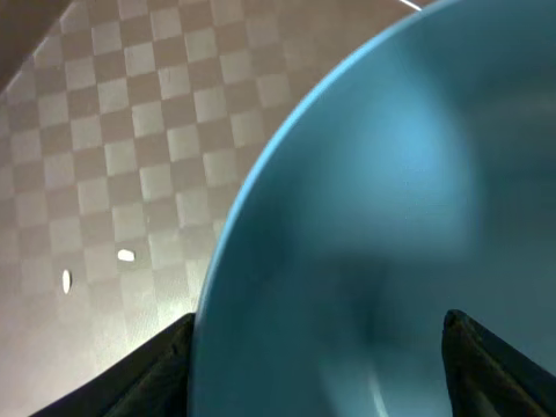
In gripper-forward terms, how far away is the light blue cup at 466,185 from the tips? Around 4.2 cm forward.
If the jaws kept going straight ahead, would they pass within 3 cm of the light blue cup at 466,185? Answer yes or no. No.
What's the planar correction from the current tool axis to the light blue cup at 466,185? It's 4.9 cm right and 2.7 cm up.
